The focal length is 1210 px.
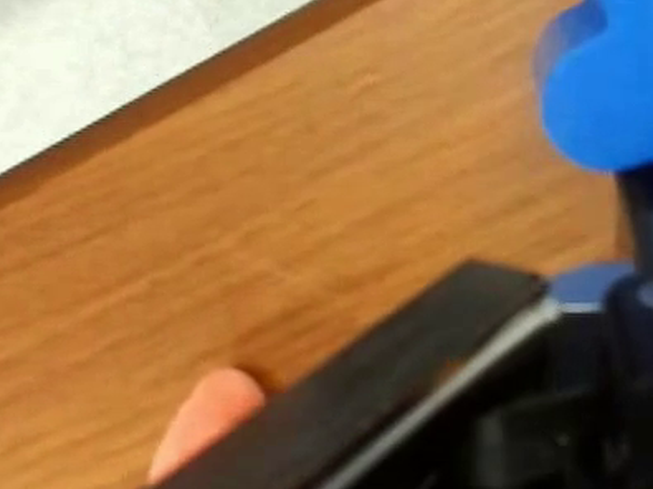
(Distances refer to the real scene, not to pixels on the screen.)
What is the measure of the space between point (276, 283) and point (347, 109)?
3.9 cm

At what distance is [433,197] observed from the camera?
0.234 m

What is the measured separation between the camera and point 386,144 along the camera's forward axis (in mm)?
235

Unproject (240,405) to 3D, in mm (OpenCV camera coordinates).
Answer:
(-16, 31, 252)

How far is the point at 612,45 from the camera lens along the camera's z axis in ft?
0.498

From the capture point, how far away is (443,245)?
0.236 meters

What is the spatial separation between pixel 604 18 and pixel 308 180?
99mm

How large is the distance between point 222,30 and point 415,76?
83.9 cm

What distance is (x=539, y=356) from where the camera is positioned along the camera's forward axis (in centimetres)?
12.3

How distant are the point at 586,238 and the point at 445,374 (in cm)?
11.9

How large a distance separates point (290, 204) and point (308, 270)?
0.014 meters

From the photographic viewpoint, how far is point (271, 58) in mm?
240

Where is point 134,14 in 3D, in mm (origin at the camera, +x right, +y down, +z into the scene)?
(-162, -200, 1073)

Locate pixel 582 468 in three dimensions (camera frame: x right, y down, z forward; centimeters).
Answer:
(2.6, 2.3, 12.3)

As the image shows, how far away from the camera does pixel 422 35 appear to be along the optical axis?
0.747ft

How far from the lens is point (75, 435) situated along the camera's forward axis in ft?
0.897

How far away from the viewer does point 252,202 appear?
0.247 meters
